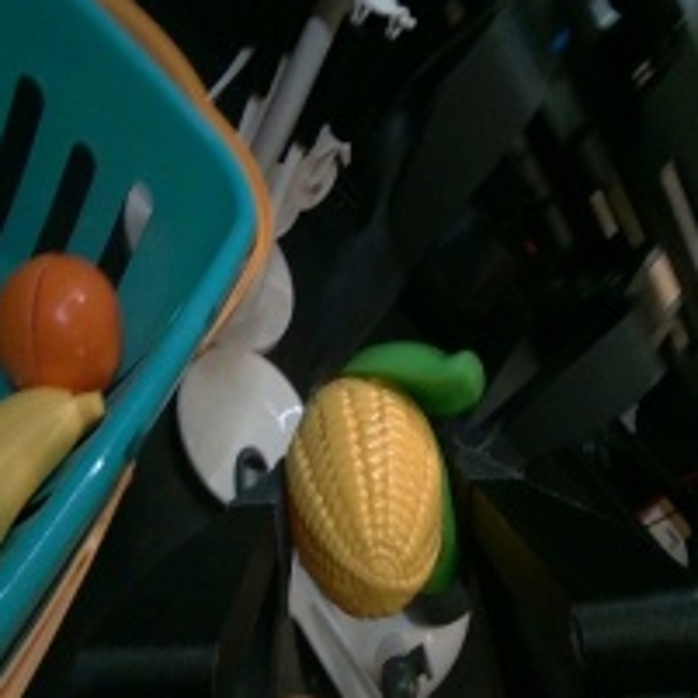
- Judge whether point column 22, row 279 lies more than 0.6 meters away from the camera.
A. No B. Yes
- A
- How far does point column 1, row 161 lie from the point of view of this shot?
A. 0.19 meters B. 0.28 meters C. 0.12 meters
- B
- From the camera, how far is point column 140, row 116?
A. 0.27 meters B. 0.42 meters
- A
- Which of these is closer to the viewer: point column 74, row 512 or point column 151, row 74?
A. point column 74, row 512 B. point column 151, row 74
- A
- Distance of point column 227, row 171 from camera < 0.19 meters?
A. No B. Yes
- A
